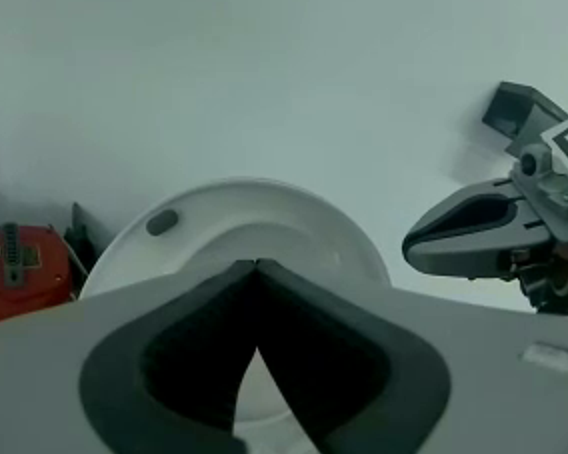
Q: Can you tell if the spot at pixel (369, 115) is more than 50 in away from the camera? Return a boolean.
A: False
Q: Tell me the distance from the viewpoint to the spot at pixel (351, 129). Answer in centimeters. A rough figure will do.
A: 58 cm
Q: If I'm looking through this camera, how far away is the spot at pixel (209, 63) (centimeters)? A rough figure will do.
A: 51 cm
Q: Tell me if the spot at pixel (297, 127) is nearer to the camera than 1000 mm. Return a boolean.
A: True
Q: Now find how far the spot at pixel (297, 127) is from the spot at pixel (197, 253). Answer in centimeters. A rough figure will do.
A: 35 cm
